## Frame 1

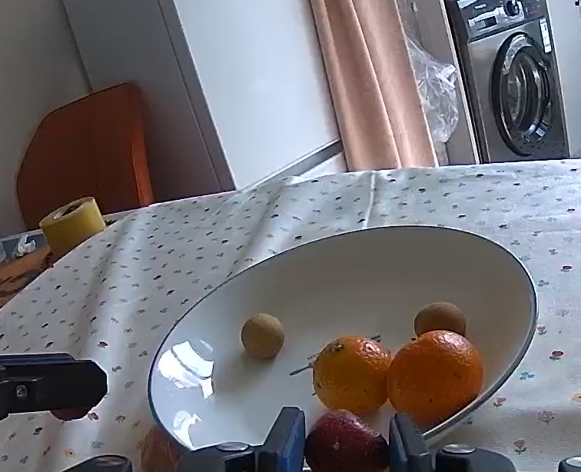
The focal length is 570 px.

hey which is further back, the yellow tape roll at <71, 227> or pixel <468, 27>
Pixel <468, 27>.
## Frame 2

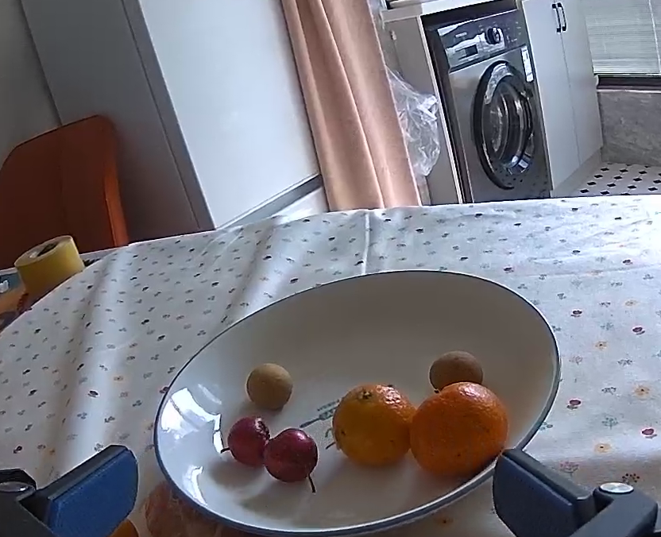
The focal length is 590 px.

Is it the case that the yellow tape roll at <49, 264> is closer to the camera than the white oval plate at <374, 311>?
No.
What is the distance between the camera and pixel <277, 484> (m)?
0.28 metres.
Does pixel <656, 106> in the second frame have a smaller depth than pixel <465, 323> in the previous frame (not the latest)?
No.
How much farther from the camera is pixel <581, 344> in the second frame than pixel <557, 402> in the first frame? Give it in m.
0.09 metres.
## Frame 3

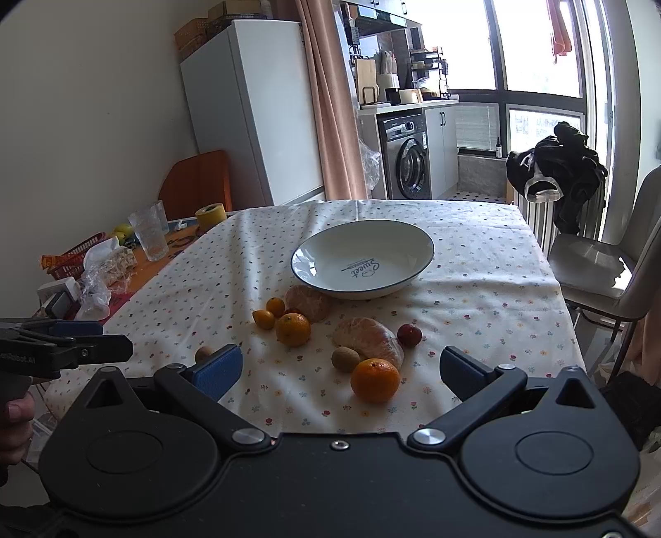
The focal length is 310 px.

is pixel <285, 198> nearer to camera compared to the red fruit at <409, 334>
No.
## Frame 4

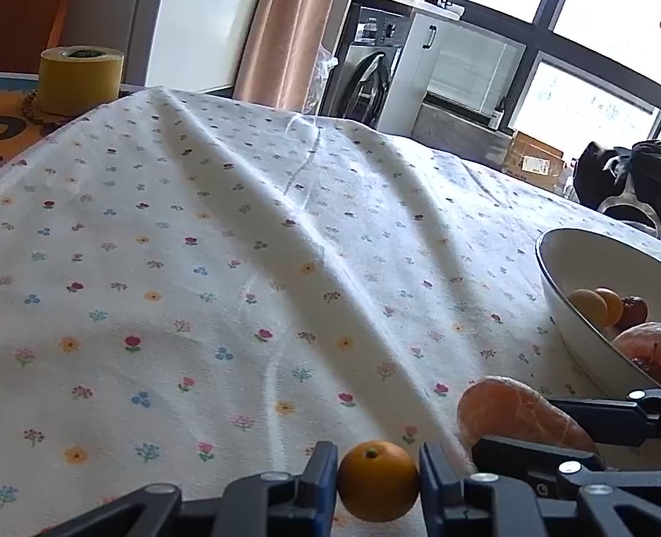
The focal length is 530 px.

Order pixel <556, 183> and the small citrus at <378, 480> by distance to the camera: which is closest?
The small citrus at <378, 480>.
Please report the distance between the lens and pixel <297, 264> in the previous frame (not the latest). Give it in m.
0.45 metres.
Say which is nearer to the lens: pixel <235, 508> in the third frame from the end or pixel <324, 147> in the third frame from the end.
Pixel <235, 508> in the third frame from the end.
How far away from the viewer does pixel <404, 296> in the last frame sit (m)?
0.29 metres.
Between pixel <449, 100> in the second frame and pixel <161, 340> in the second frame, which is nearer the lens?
Pixel <161, 340> in the second frame.
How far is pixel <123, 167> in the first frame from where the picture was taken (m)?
1.24 metres.
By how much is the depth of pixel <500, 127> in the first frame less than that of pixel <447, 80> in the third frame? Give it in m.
0.64 metres.
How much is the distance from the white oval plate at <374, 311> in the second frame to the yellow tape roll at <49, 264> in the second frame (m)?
0.45 metres.
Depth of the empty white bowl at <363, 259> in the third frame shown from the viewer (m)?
0.49 metres.
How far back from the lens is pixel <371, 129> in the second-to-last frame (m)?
1.70 metres.
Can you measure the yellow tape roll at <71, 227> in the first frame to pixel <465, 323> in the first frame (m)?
0.54 metres.
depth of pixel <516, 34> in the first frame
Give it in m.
1.80 metres.
